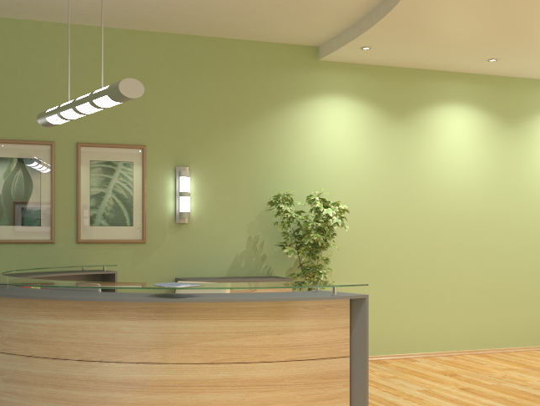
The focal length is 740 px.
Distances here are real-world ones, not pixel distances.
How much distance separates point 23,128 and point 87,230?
3.80 feet

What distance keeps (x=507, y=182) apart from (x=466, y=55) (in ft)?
6.05

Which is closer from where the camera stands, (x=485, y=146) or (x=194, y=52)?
(x=194, y=52)

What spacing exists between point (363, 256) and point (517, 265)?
2.13 metres

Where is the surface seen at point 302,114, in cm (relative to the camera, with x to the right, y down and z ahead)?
(35, -97, 820)

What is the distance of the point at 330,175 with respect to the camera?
27.2ft

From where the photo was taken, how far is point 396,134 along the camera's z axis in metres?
8.63

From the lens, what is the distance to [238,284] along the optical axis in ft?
13.4

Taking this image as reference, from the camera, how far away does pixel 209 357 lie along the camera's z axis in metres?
3.88

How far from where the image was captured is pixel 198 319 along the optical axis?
3.88 m

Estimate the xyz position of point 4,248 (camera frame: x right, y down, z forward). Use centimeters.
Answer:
(-255, 44, 697)

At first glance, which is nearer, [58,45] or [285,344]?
[285,344]

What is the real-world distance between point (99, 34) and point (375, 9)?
2706mm

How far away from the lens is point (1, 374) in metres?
4.16

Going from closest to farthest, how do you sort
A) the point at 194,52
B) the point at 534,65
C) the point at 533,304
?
the point at 194,52 → the point at 534,65 → the point at 533,304

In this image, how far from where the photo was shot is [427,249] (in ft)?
28.6

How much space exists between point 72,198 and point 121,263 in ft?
2.67

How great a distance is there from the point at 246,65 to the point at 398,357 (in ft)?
12.2

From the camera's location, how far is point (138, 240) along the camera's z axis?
7.44m

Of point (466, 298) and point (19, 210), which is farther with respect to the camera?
point (466, 298)

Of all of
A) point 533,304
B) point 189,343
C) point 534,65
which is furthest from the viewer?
point 533,304

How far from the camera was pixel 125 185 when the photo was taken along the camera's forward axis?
24.4ft

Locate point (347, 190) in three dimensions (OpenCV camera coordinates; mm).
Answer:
(866, -132, 8368)
